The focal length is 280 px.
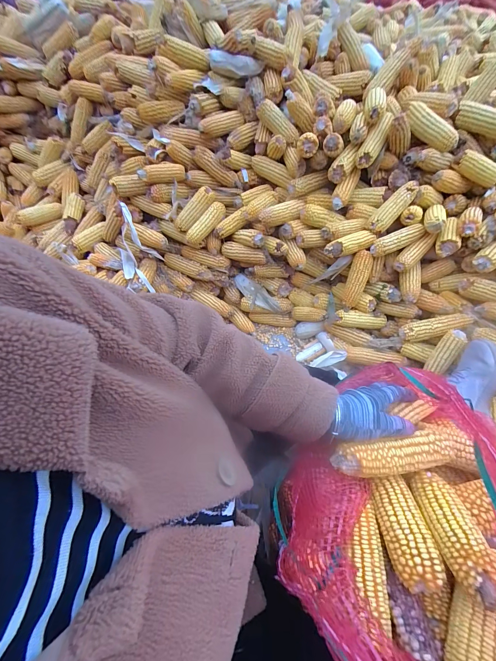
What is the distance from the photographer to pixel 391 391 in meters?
0.37

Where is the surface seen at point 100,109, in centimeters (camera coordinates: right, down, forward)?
(-44.3, -66.4, 84.1)

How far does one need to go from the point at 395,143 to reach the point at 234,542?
0.88m

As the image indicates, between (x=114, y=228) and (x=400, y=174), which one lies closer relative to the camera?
(x=400, y=174)

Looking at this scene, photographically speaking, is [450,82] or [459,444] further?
[450,82]

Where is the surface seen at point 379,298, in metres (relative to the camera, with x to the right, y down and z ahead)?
(0.368, -0.089, 0.781)

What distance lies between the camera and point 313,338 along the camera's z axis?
34.83 inches

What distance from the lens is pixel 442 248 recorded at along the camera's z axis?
2.264 feet

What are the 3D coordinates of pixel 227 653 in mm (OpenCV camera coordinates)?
(-16, 248, 215)

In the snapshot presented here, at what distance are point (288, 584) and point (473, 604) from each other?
18.2 centimetres

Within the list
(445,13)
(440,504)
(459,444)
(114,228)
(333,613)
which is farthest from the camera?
(445,13)

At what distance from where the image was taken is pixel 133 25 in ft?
2.68

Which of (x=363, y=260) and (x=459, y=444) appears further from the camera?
(x=363, y=260)

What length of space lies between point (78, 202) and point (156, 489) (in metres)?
0.99

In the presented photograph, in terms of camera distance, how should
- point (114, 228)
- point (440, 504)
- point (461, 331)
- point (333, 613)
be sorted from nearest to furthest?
point (333, 613) < point (440, 504) < point (461, 331) < point (114, 228)

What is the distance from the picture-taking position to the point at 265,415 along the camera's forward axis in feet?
1.12

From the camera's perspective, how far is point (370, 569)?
30.8 centimetres

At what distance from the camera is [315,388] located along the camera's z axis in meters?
0.34

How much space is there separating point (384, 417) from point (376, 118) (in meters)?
0.71

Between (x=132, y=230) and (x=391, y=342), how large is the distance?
0.81 metres

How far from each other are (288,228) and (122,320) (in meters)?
0.61

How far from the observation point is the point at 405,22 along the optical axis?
3.402ft

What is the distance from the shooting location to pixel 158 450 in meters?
0.23
